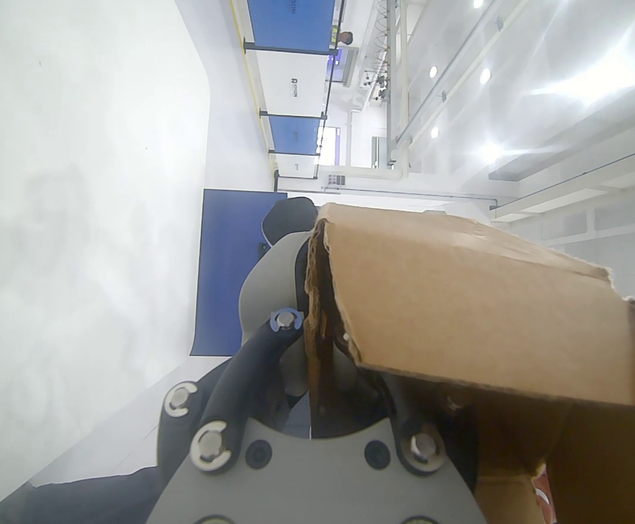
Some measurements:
please estimate depth for the carton at x=474, y=313
Tell me briefly.
=> About 68 mm from the camera.
How much distance separates the camera from pixel x=60, y=45? Tell me briefly.
=> Around 219 mm.
Under 3000 mm from the camera, pixel x=274, y=91? Answer yes or no.
=> No.
Tell me the distance from the camera to pixel x=269, y=129. Answer in a sentence.
=> It's 4674 mm away.
Checking: how far is pixel x=122, y=53 from my camera right now? Tell me briefly.
=> Depth: 305 mm.
Pixel x=60, y=45 is how far from the carton at x=474, y=313? Answer in a sentence.
=> I get 360 mm.
Does pixel x=83, y=458 or pixel x=375, y=129 sit farther from the camera? Tell me briefly.
=> Pixel x=375, y=129.
If you measured straight from pixel x=591, y=335 to pixel x=122, y=53 with a ruler, what would you get? Answer in a sentence.
=> That's roughly 458 mm.
